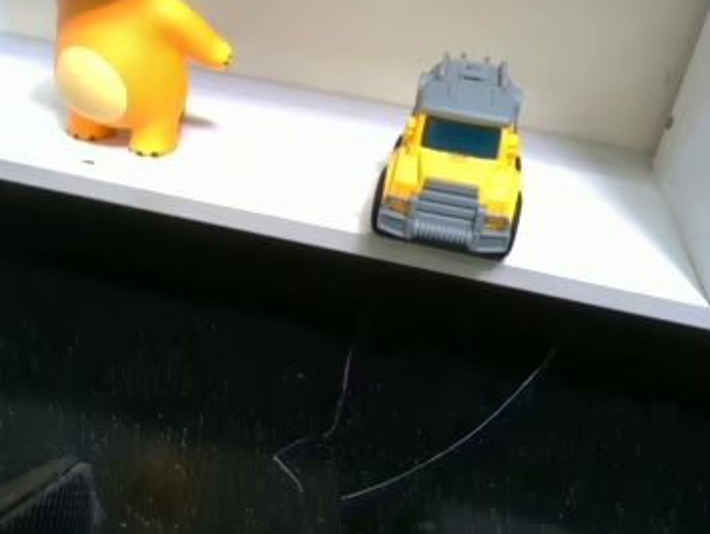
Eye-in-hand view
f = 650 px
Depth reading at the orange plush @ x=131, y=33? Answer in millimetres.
Roughly 306 millimeters.
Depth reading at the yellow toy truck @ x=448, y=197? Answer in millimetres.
Roughly 263 millimeters.
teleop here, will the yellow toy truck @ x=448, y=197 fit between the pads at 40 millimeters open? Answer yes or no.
No.
